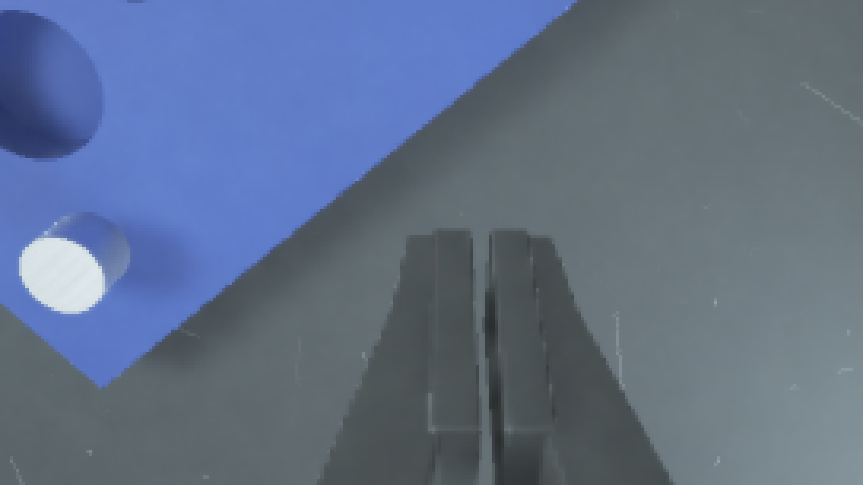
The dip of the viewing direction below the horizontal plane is 63°.
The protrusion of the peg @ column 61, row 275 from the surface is 15 millimetres.
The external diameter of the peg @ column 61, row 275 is 21 millimetres.
